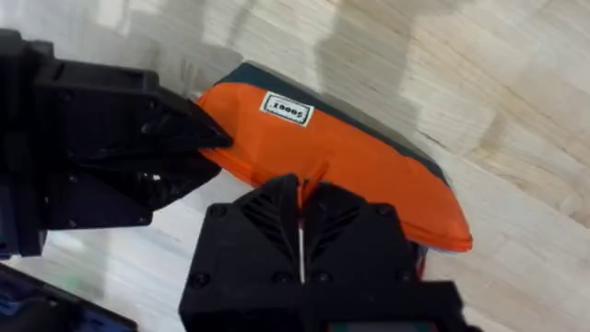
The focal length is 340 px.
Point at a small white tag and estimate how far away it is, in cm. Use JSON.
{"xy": [281, 106], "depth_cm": 24.9}
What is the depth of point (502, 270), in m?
0.344
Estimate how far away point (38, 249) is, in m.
0.169
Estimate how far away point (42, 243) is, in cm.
17.4
